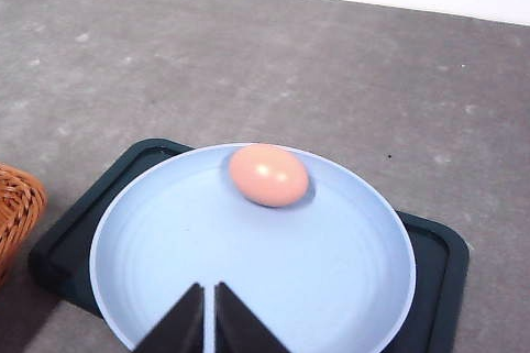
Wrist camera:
(1) Teleop here, how wide is the pinkish-brown egg so I can set the jaws? A rough figure will do.
Solution: 6 cm
(2) Give me the range from the camera to the plate. A rough figure will do.
Solution: 33 cm
(3) What distance separates the pinkish-brown egg from the camera? A rough figure will do.
Solution: 34 cm
